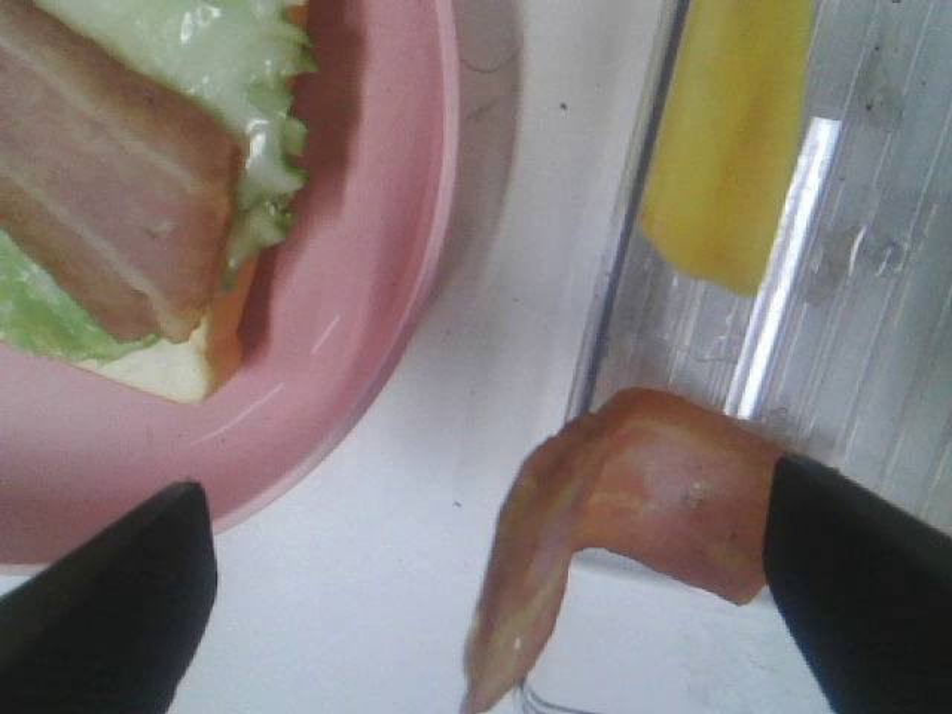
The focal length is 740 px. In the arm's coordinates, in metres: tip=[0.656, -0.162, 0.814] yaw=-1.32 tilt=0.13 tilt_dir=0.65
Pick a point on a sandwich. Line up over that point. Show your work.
Sandwich: at (153, 137)
Going straight down, the gripper lands at: (478, 523)
Offset right in the picture ≈ -0.063 m
Offset up in the picture ≈ 0.060 m
Picture right, in the arm's axes = (cos(yaw), sin(yaw)) = (cos(-1.32), sin(-1.32)) = (0.248, -0.969)
Picture up, in the arm's axes = (-sin(yaw), cos(yaw)) = (0.969, 0.248)
Move = offset right * picture right + offset up * picture up = -0.063 * (0.248, -0.969) + 0.060 * (0.969, 0.248) = (0.043, 0.076) m
Goal = tip + move = (0.656, -0.162) + (0.043, 0.076) = (0.699, -0.086) m
Distance to move = sqrt(0.043^2 + 0.076^2) = 0.087 m
Lined up before moving (within 0.02 m)? 0.087 >= 0.02, so no
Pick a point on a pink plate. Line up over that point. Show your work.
Pink plate: at (91, 445)
Going straight down, the gripper lands at: (478, 523)
Offset right in the picture ≈ -0.097 m
Offset up in the picture ≈ -0.014 m (measured parallel to the ground, though from here the point appears above the landing spot)
Picture right, in the arm's axes = (cos(yaw), sin(yaw)) = (cos(-1.32), sin(-1.32)) = (0.248, -0.969)
Picture up, in the arm's axes = (-sin(yaw), cos(yaw)) = (0.969, 0.248)
Move = offset right * picture right + offset up * picture up = -0.097 * (0.248, -0.969) + (-0.014) * (0.969, 0.248) = (-0.038, 0.091) m
Goal = tip + move = (0.656, -0.162) + (-0.038, 0.091) = (0.618, -0.071) m
Distance to move = sqrt((-0.038)^2 + 0.091^2) = 0.099 m
Lined up before moving (within 0.02 m)? 0.099 >= 0.02, so no
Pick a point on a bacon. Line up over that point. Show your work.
Bacon: at (116, 171)
Going straight down, the gripper lands at: (478, 523)
Offset right in the picture ≈ -0.072 m
Offset up in the picture ≈ 0.053 m
Picture right, in the arm's axes = (cos(yaw), sin(yaw)) = (cos(-1.32), sin(-1.32)) = (0.248, -0.969)
Picture up, in the arm's axes = (-sin(yaw), cos(yaw)) = (0.969, 0.248)
Move = offset right * picture right + offset up * picture up = -0.072 * (0.248, -0.969) + 0.053 * (0.969, 0.248) = (0.034, 0.083) m
Goal = tip + move = (0.656, -0.162) + (0.034, 0.083) = (0.690, -0.079) m
Distance to move = sqrt(0.034^2 + 0.083^2) = 0.090 m
Lined up before moving (within 0.02 m)? 0.090 >= 0.02, so no
